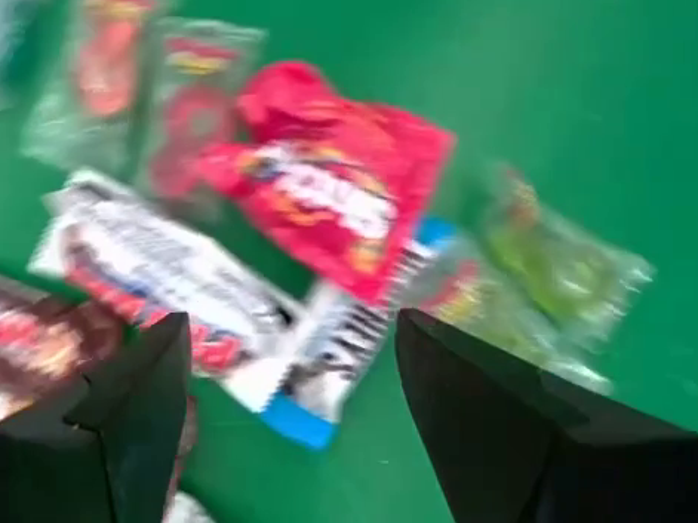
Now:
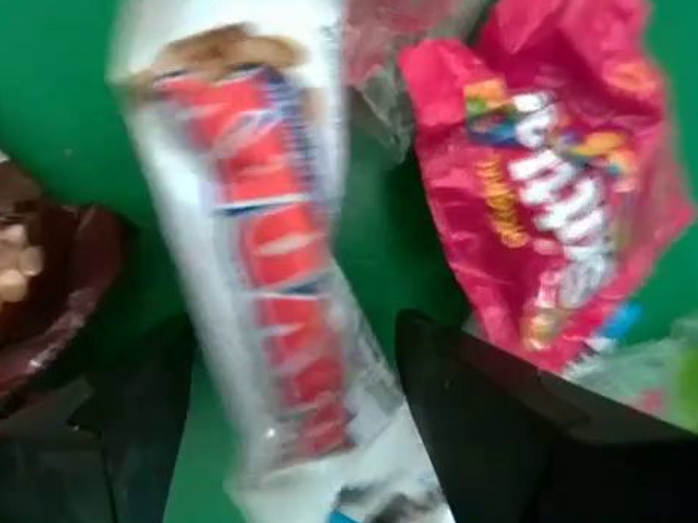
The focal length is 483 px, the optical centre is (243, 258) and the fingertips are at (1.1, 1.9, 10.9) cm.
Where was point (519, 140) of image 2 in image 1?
[279, 170]
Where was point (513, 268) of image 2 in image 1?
[320, 236]
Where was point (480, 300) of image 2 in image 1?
[318, 260]
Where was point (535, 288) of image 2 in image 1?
[343, 239]
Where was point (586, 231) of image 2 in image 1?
[347, 196]
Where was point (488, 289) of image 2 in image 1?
[317, 253]
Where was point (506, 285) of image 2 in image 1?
[324, 246]
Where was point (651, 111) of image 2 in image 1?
[334, 121]
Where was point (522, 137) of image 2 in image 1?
[280, 168]
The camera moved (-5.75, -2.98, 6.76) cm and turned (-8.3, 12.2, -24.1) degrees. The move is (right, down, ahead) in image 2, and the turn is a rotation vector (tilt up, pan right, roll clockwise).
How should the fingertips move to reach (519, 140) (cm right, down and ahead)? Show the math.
Match in image 1: (279, 170)
Lens distortion: small
Without the rotation = (279, 170) rotated by (8.3, -12.2, 24.1) degrees = (227, 99)
Disparity in x = 227 - 519 = -292 px
Pixels from centre = 227 - 243 = -16 px
Depth = (focal length * move right - pixels from centre * move ahead) / disparity = (483 * (-5.75) - (-16) * 6.76) / (-292) = (-2777.25 - (-108.16)) / (-292) = -2669.09 / (-292) = 9.1 cm
Right of the camera = (x - centre x) * depth / focal length = (519 - 243) * 9.1 / 483 = 5.2 cm
Down from the camera = (y - centre y) * depth / focal length = (140 - 258) * 9.1 / 483 = -2.2 cm
Offset = (right, down, depth) - fingertips = (5.2, -2.2, 9.1) - (1.1, 1.9, 10.9) = (4.1, -4.1, -1.8) cm
Between the fingers? no
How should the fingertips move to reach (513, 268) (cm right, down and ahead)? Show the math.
Match in image 1: (320, 236)
Lens distortion: small
Without the rotation = (320, 236) rotated by (8.3, -12.2, 24.1) degrees = (237, 180)
Disparity in x = 237 - 513 = -276 px
Pixels from centre = 237 - 243 = -6 px
Depth = (focal length * move right - pixels from centre * move ahead) / disparity = (483 * (-5.75) - (-6) * 6.76) / (-276) = (-2777.25 - (-40.56)) / (-276) = -2736.69 / (-276) = 9.9 cm
Right of the camera = (x - centre x) * depth / focal length = (513 - 243) * 9.9 / 483 = 5.5 cm
Down from the camera = (y - centre y) * depth / focal length = (268 - 258) * 9.9 / 483 = 0.2 cm
Offset = (right, down, depth) - fingertips = (5.5, 0.2, 9.9) - (1.1, 1.9, 10.9) = (4.4, -1.7, -1.0) cm
Between the fingers? no
